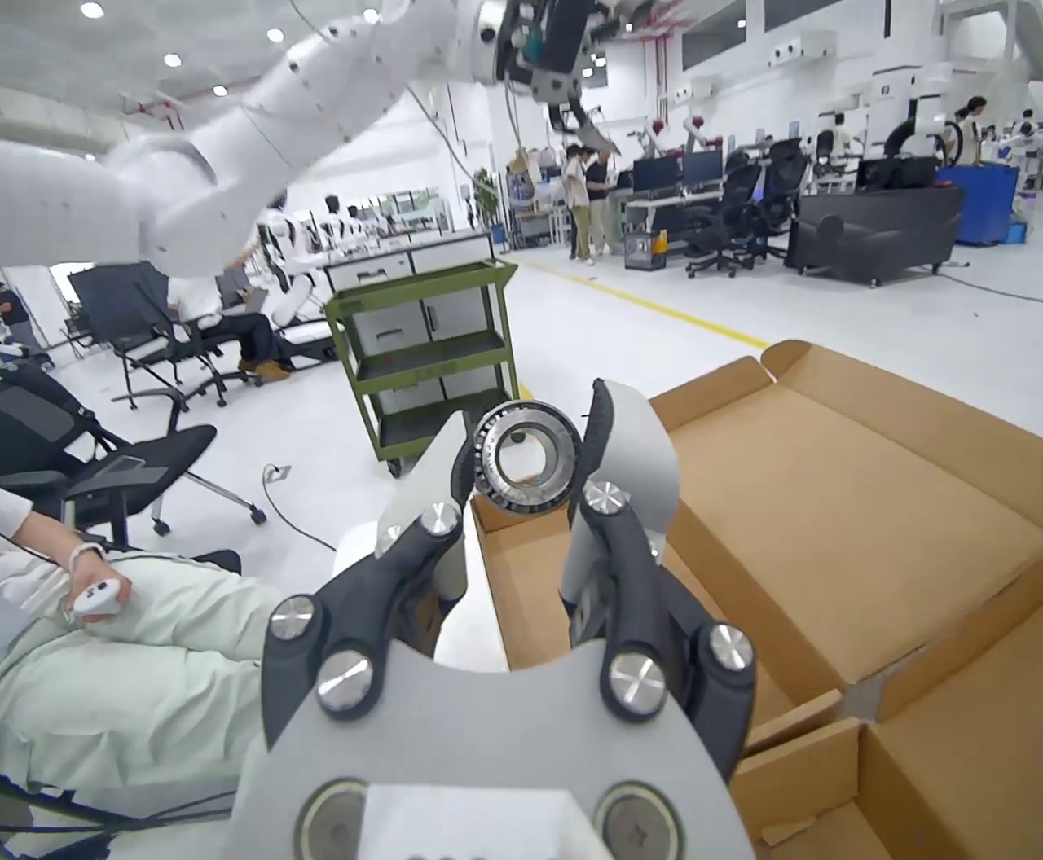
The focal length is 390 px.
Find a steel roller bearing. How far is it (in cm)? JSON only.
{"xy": [530, 497], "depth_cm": 12.2}
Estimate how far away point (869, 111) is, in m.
2.418
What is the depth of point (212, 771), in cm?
50.8
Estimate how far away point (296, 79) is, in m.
0.344
